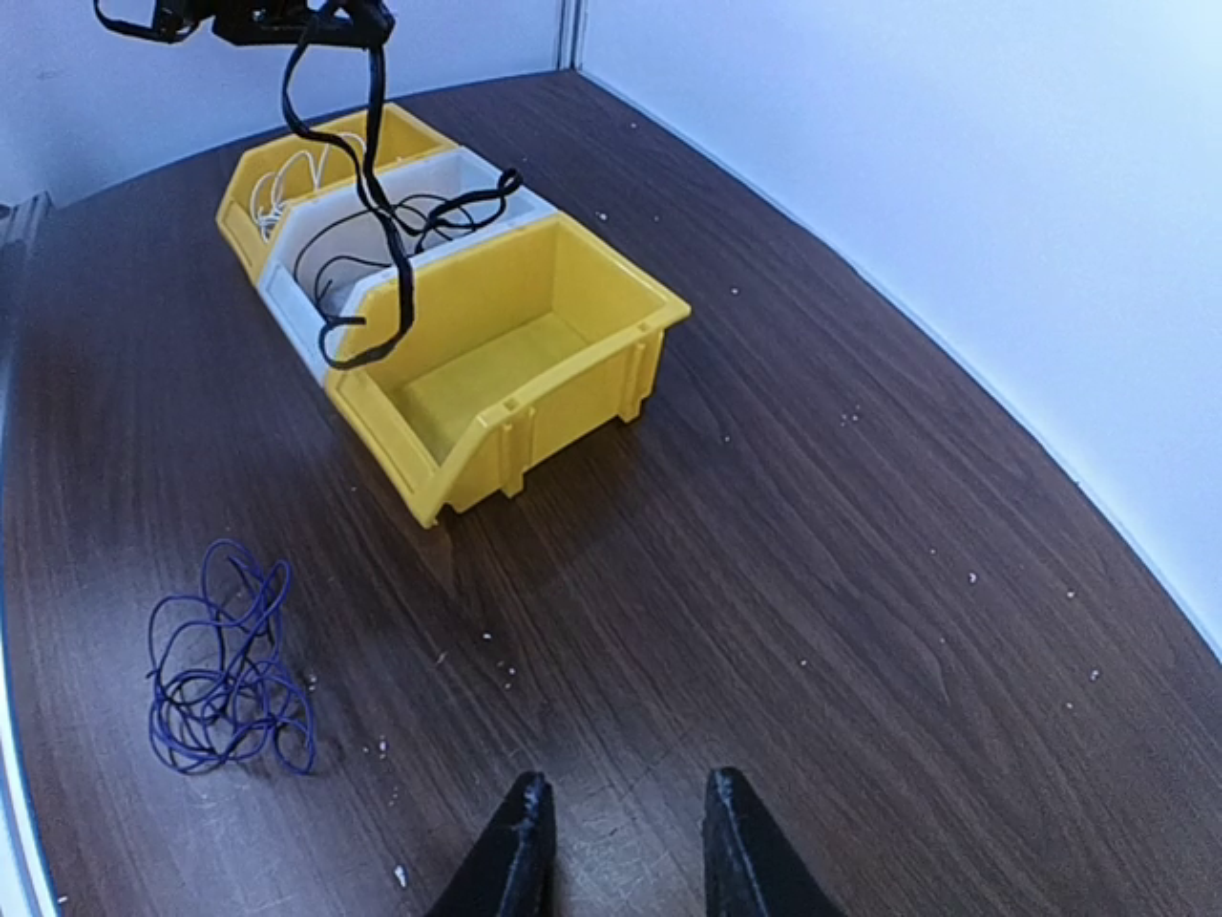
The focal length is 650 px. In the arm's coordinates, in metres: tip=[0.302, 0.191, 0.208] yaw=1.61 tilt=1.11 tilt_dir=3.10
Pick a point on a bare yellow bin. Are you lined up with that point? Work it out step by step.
Bare yellow bin: at (531, 344)
Where the gripper would land if lowered straight down: (566, 866)
Gap right in the image ≈ -0.035 m
Gap up in the image ≈ 0.314 m
Image right, in the arm's axes = (cos(yaw), sin(yaw)) = (cos(1.61), sin(1.61)) = (-0.039, 0.999)
Image up, in the arm's axes = (-sin(yaw), cos(yaw)) = (-0.999, -0.039)
Move = gap right × image right + gap up × image up = -0.035 × (-0.039, 0.999) + 0.314 × (-0.999, -0.039) = (-0.312, -0.047) m
New position = tip + move = (0.302, 0.191) + (-0.312, -0.047) = (-0.010, 0.144) m
Distance to move = √((-0.312)² + (-0.047)²) = 0.316 m
Lined up (within 0.02 m)? 0.316 ≥ 0.02, so no
